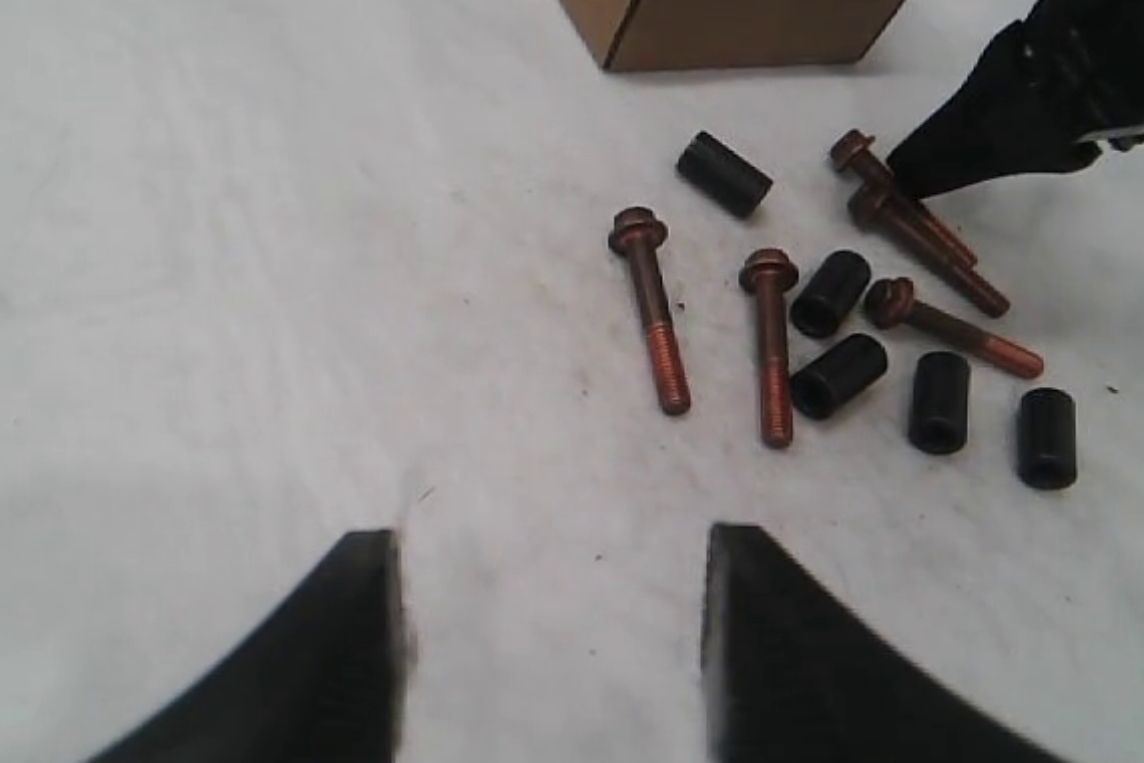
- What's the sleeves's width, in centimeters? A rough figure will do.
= 2
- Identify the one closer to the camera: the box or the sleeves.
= sleeves
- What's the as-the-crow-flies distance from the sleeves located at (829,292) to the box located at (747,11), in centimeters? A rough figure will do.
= 13
